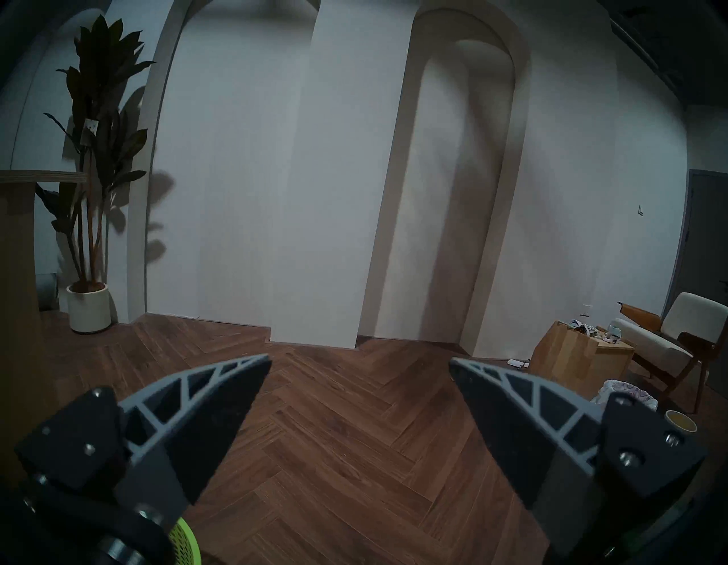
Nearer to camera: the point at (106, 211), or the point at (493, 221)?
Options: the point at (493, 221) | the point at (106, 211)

the point at (106, 211)

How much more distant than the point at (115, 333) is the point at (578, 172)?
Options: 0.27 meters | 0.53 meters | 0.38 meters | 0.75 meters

0.38 meters

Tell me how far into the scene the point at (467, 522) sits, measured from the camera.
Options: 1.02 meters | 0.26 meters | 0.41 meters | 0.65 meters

0.65 meters

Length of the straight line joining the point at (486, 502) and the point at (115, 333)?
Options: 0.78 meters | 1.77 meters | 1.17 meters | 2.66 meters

1.77 meters

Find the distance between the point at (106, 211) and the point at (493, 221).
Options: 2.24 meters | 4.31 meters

2.24 meters

